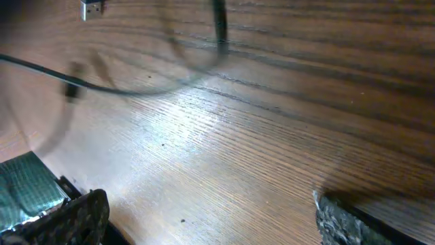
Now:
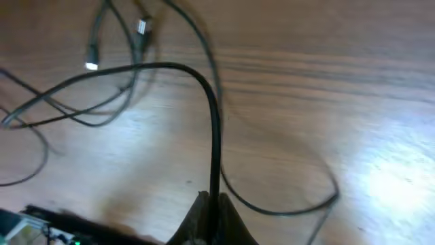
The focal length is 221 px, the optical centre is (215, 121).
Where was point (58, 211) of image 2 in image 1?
[79, 190]
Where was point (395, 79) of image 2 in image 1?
out of view
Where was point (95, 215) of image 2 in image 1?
hidden
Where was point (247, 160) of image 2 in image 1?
[259, 228]
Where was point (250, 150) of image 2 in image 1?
[267, 215]
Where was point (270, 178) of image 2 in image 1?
out of view
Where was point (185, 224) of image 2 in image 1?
on the gripper
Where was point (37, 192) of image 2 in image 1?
[64, 166]
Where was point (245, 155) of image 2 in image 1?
[258, 219]
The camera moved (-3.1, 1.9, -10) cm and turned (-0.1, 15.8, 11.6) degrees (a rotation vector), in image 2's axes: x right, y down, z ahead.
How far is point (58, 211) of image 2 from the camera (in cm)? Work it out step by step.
In image 1: (79, 190)
Lens distortion: small
Corrected for the turn = (79, 190) rotated by (0.1, -15.8, -11.6) degrees = (-1, 246)
Disparity in x = -1 − 58 = -59 px
Pixels from centre = -1 − 215 = -216 px
Depth = (focal length × move right − pixels from centre × move ahead) ÷ disparity = (221 × (-3.1) − (-216) × (-10)) ÷ (-59) = (-685.1 − 2160) ÷ (-59) = -2845.1 ÷ (-59) = 48.2 cm
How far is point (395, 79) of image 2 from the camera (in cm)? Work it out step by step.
In image 1: out of view, so can't triangulate
Depth ≈ 15.5 cm
